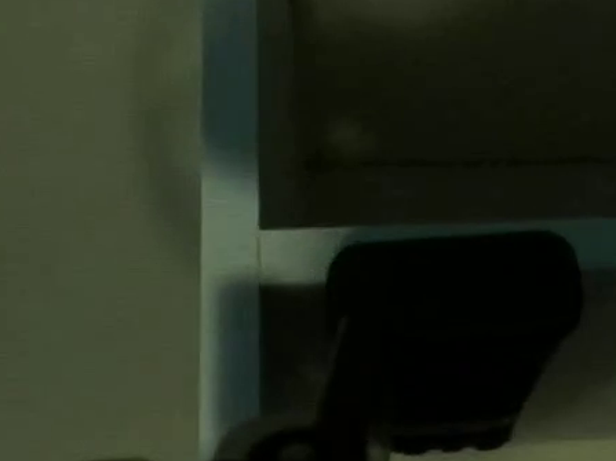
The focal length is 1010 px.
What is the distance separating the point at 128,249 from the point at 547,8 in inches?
12.00

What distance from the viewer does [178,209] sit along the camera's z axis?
0.65 metres

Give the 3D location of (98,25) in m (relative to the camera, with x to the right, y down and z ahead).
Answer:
(-0.130, -0.131, 0.673)

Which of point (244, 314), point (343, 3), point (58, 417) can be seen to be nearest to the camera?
point (244, 314)

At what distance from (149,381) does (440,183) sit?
216 mm

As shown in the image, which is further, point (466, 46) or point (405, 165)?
point (405, 165)

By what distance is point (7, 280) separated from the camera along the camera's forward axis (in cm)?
64.0

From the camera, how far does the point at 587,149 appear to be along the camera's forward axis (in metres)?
0.63

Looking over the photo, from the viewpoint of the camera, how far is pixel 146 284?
638mm

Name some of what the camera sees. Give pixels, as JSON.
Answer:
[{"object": "black remote", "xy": [456, 332]}]

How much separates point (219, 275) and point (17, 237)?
0.45m

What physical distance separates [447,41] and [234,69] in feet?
0.90

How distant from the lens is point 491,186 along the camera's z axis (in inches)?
25.57

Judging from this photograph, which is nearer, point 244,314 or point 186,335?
point 244,314

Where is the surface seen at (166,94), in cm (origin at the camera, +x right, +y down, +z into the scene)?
(-8.8, -8.7, 66.5)

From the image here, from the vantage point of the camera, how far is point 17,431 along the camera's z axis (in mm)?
621

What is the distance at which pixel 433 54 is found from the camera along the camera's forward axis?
0.51m

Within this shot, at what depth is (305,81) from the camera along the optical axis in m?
0.54
